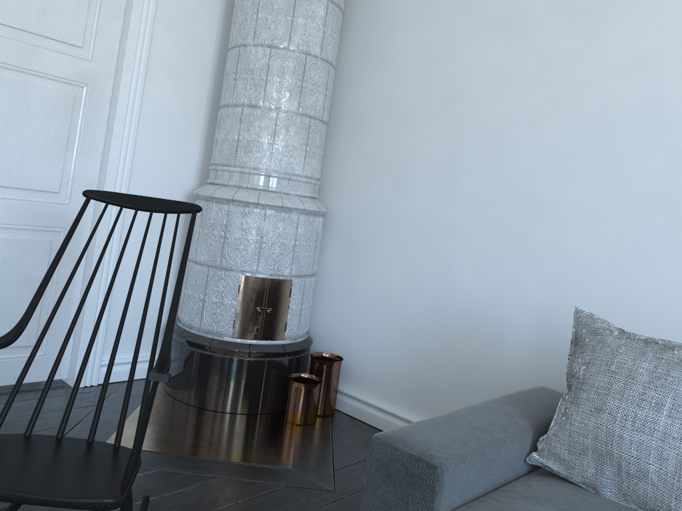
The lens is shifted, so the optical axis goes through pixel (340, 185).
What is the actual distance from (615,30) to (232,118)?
1814 millimetres

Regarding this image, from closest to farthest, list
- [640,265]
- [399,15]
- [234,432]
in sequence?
[640,265]
[234,432]
[399,15]

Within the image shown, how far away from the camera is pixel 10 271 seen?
2707 mm

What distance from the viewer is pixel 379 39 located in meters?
3.24

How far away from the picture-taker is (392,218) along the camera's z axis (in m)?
3.03

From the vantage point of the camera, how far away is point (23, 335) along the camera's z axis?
109 inches

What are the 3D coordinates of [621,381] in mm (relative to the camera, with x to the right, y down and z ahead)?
(770, 539, 1613)

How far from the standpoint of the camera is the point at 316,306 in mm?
3315

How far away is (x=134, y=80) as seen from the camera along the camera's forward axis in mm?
2991

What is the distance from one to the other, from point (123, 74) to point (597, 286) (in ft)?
7.84

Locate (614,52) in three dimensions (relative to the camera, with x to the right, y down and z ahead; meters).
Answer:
(1.10, -0.54, 2.37)

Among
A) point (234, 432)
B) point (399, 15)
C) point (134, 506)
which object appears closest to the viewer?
point (134, 506)

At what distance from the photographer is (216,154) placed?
3.08 m

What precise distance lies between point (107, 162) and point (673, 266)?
8.33 ft

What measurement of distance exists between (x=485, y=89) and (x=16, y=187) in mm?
2220

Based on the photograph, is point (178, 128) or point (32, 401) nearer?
point (32, 401)

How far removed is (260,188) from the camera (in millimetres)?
2937

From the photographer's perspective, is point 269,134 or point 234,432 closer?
point 234,432

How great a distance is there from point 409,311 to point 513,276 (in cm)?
58

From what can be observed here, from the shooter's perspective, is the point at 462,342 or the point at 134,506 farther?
the point at 462,342

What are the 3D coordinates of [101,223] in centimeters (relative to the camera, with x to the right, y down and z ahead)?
(-119, 19, 292)

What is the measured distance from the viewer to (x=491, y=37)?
2.76 m

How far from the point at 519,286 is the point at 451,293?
1.11 feet
